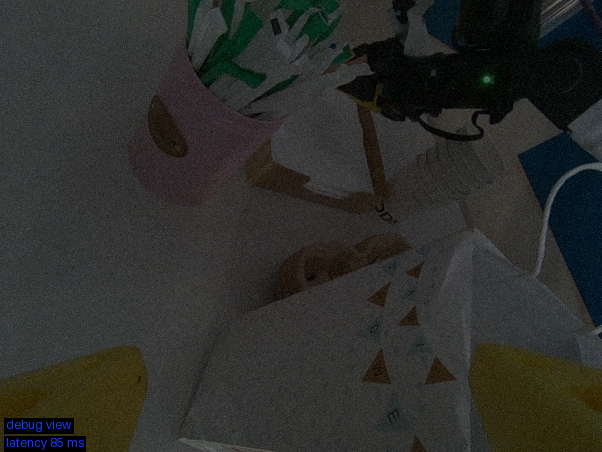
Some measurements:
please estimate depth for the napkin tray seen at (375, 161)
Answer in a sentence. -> The camera is 0.58 meters from the napkin tray seen at (375, 161).
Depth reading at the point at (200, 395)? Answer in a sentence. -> The point at (200, 395) sits about 0.31 meters away.
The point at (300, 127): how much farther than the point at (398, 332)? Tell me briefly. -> About 0.32 meters.
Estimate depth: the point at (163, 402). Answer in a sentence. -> It's roughly 0.31 meters from the lens.
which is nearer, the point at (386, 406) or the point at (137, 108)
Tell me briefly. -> Looks like the point at (386, 406).
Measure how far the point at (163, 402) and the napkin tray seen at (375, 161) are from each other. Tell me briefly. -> Somewhere around 0.44 meters.
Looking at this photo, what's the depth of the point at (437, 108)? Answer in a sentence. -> The point at (437, 108) sits about 0.40 meters away.
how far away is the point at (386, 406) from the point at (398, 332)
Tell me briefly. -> About 0.03 meters apart.
